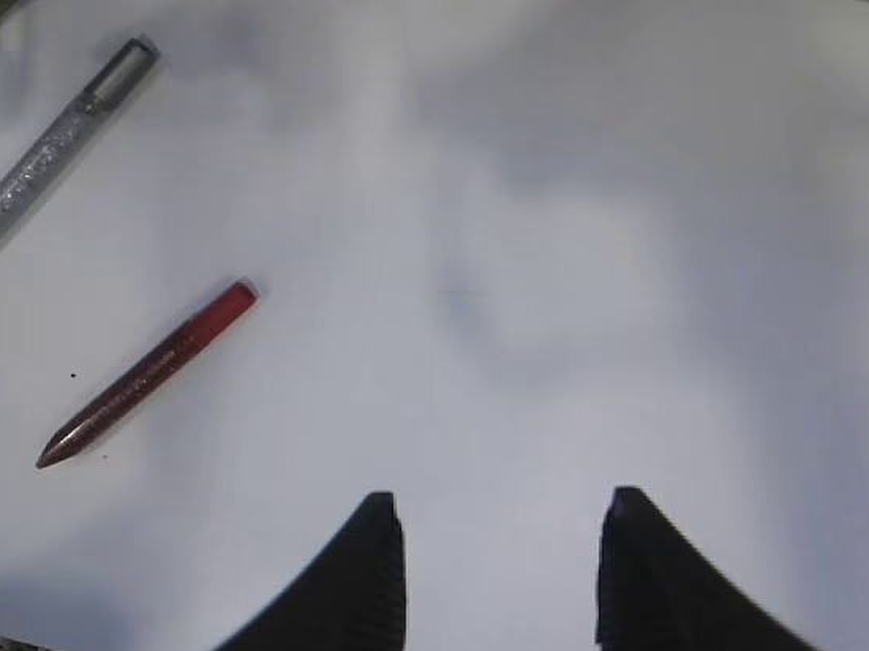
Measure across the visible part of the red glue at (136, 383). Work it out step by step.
Actual size ≈ 13.4 cm
Opposite edges: (37, 467), (252, 286)
Size in pixels = √((252 − 37)² + (467 − 286)²) = 281 px
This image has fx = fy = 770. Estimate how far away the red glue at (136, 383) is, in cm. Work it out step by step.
Depth = focal length × actual size ÷ size in pixels = 770 × 13.4 ÷ 281 = 36.7 cm
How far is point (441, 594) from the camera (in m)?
0.357
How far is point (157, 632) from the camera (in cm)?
37.9
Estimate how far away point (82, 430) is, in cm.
35.9
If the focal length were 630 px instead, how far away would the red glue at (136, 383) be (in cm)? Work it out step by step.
Depth = focal length × actual size ÷ size in pixels = 630 × 13.4 ÷ 281 = 30.0 cm
